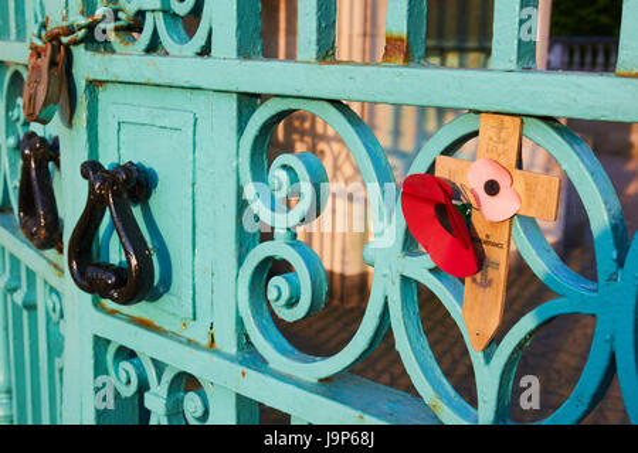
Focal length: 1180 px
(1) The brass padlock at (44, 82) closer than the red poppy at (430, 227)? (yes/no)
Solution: no
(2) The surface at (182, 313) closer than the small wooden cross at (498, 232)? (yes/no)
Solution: no
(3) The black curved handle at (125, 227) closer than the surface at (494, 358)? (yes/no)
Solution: no
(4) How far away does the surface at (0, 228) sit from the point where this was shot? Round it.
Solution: 117 cm, roughly.
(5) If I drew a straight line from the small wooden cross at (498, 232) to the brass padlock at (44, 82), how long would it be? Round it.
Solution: That's roughly 41 cm.
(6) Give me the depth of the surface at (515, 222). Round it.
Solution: Roughly 72 cm.
